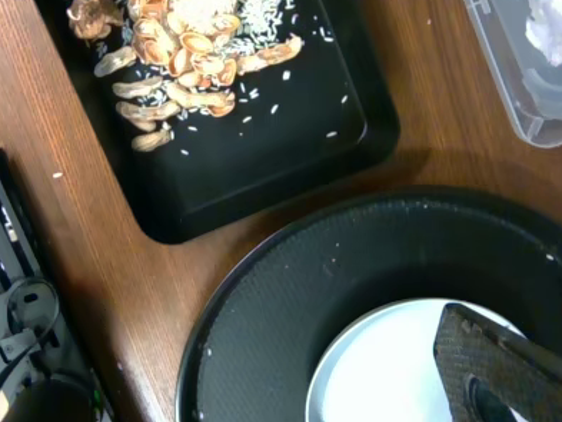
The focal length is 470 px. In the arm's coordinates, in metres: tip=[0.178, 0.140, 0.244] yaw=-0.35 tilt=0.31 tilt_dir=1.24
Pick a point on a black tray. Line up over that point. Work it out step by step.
Black tray: at (193, 190)
Going straight down, the gripper lands at: (216, 162)
Error right in the picture ≈ -0.017 m
Error up in the picture ≈ -0.022 m
Picture right, in the arm's axes = (cos(yaw), sin(yaw)) = (cos(-0.35), sin(-0.35)) = (0.939, -0.343)
Picture up, in the arm's axes = (-sin(yaw), cos(yaw)) = (0.343, 0.939)
Move = error right · picture right + error up · picture up = -0.017 · (0.939, -0.343) + (-0.022) · (0.343, 0.939) = (-0.024, -0.015) m
Goal = tip + move = (0.178, 0.140) + (-0.024, -0.015) = (0.154, 0.125) m
Length of the move = √((-0.024)² + (-0.015)²) = 0.028 m
Lined up to begin with (within 0.02 m)? 0.028 ≥ 0.02, so no
